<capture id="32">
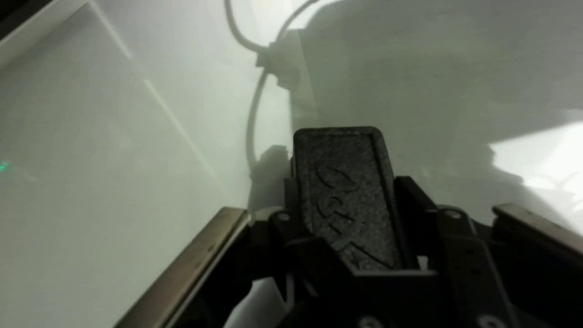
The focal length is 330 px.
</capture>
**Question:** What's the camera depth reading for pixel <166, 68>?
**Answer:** 10.6 inches

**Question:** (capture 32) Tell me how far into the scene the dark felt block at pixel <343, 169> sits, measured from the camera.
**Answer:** 6.4 inches

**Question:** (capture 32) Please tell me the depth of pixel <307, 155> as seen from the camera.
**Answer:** 6.6 inches

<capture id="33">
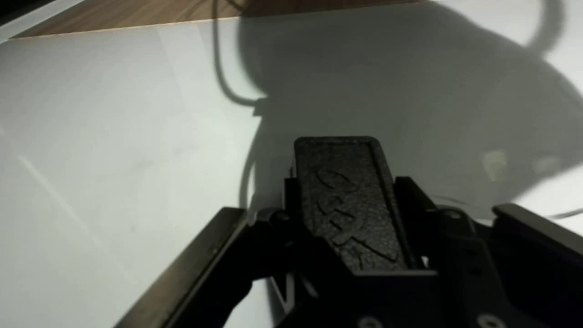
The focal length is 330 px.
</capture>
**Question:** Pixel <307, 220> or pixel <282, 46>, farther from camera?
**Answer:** pixel <282, 46>

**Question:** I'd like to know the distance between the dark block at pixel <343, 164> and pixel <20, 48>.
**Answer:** 29.4 inches

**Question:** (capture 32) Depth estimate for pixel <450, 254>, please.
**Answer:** 3.8 inches

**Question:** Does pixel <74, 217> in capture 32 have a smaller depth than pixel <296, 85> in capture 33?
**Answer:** yes

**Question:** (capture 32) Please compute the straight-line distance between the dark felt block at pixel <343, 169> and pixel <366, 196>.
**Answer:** 0.7 inches

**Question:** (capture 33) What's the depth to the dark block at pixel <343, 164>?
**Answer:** 6.7 inches

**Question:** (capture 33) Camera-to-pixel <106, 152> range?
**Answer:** 11.9 inches

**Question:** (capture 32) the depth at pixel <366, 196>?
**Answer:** 6.0 inches

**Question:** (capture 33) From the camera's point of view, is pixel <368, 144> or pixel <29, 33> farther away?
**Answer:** pixel <29, 33>

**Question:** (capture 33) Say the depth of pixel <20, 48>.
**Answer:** 25.0 inches

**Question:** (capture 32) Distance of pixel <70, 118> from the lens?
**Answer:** 9.5 inches

